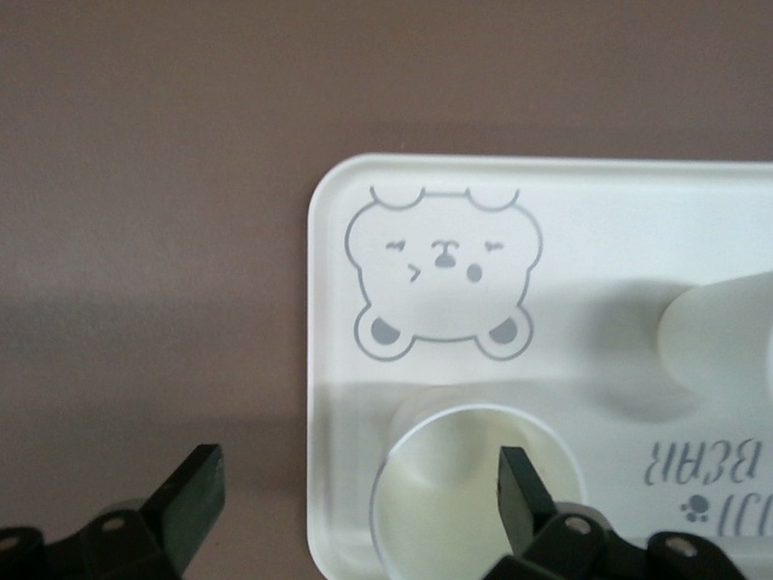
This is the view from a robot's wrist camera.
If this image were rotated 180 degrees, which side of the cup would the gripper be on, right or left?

right

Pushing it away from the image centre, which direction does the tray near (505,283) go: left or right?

right

